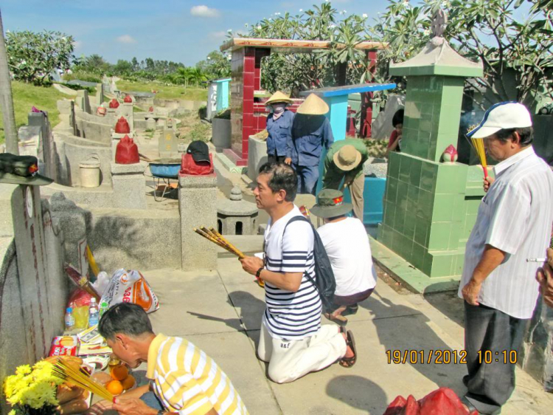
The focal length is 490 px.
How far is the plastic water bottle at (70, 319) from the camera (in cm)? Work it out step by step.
Edges: (69, 306), (70, 329)
True size: about 20.0 cm
Apparent size = sqrt((70 - 69)^2 + (329 - 306)^2) = 23 px
Depth = focal length * true size / apparent size = 490 * 20.0 / 23 = 426.1 cm
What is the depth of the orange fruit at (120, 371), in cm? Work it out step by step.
Edges: (110, 372), (129, 372)
True size: about 12.3 cm
Apparent size = 129 - 110 = 19 px
Depth = focal length * true size / apparent size = 490 * 12.3 / 19 = 317.2 cm
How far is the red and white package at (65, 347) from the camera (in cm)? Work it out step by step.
Edges: (50, 346), (78, 346)
True size: about 20.7 cm
Apparent size = 78 - 50 = 28 px
Depth = focal length * true size / apparent size = 490 * 20.7 / 28 = 362.2 cm
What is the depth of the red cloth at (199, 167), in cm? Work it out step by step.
Edges: (180, 164), (213, 165)
True size: about 35.0 cm
Apparent size = sqrt((213 - 180)^2 + (165 - 164)^2) = 33 px
Depth = focal length * true size / apparent size = 490 * 35.0 / 33 = 519.7 cm
